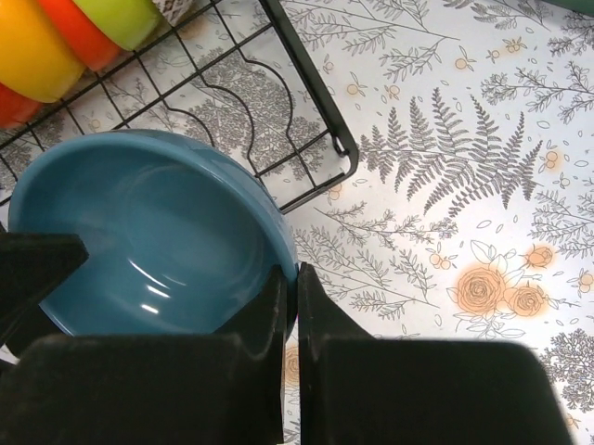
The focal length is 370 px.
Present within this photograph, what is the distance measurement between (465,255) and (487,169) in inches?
2.91

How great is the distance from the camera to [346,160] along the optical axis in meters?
0.30

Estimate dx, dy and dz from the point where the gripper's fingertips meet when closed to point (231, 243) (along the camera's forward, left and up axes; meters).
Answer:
(0.022, 0.029, 0.011)

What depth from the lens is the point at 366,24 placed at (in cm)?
28.9

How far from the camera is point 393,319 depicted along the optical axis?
12.52 inches

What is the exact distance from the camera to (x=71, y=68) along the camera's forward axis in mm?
246

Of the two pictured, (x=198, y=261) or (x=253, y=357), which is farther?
(x=198, y=261)

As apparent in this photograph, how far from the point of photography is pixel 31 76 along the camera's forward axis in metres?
0.23

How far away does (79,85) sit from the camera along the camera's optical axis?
1.002ft

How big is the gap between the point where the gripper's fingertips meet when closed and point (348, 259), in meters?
0.17

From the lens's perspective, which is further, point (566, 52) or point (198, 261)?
point (566, 52)

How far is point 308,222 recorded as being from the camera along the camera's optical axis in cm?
31.1

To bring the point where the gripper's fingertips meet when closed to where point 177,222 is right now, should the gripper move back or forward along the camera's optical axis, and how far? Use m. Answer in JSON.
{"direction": "forward", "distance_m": 0.020}

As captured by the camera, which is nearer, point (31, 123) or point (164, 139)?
point (164, 139)

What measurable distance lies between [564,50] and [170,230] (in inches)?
12.79

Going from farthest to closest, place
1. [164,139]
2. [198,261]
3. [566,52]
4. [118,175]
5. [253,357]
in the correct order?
[566,52]
[198,261]
[118,175]
[164,139]
[253,357]

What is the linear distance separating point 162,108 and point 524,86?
0.972ft

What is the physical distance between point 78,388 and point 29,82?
270 millimetres

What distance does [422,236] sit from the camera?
0.31 m

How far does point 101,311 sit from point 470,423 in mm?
177

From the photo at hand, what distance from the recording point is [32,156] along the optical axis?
31.6 centimetres

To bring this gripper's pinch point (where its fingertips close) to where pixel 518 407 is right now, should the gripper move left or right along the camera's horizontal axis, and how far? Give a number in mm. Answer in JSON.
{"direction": "right", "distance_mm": 20}

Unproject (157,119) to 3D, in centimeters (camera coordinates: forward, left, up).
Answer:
(30.7, 11.8, 9.1)

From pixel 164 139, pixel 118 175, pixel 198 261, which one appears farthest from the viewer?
pixel 198 261

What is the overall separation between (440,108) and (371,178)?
0.258ft

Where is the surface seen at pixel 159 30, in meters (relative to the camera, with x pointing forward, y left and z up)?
(0.295, 0.113, 0.161)

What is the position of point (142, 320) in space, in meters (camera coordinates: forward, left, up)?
(0.176, 0.075, -0.045)
